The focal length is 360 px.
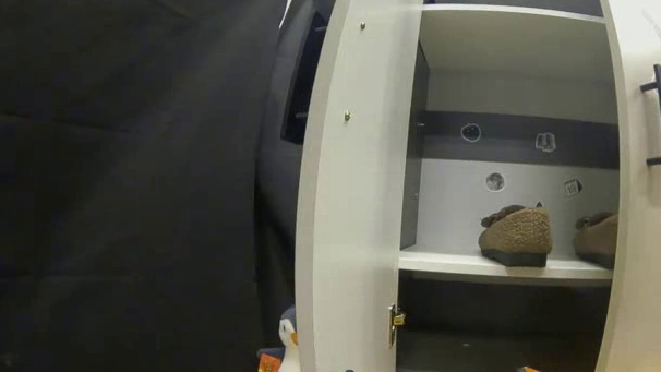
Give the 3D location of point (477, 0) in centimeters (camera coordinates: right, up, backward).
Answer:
(28.6, 49.7, -64.7)

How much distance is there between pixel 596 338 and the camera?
0.46 meters

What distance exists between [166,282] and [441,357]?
656 mm

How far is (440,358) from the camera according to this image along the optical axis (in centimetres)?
48.9

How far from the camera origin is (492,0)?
629 mm

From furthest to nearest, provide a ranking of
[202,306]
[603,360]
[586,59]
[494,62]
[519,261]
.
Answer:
[202,306] > [494,62] > [586,59] > [519,261] > [603,360]

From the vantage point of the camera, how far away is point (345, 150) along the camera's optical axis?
0.28 meters

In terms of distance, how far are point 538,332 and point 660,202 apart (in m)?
0.46

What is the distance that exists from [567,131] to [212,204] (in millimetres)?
900

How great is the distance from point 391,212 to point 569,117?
0.52 m

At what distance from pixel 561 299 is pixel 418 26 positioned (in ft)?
2.13

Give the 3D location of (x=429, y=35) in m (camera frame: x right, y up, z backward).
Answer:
(0.162, 0.329, -0.590)

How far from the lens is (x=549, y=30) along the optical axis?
0.46m

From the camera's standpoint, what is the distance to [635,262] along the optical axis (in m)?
0.23

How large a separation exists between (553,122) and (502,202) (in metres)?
0.24

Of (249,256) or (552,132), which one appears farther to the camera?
(249,256)

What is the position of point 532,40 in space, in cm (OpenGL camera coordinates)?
(34.3, 32.3, -51.7)

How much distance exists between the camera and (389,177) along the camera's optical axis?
42.6 centimetres

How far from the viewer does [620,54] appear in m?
0.26

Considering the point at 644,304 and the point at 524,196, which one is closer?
the point at 644,304

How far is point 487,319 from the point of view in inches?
23.51

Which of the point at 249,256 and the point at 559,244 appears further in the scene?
the point at 249,256

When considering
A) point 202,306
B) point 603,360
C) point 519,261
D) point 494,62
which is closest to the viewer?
point 603,360
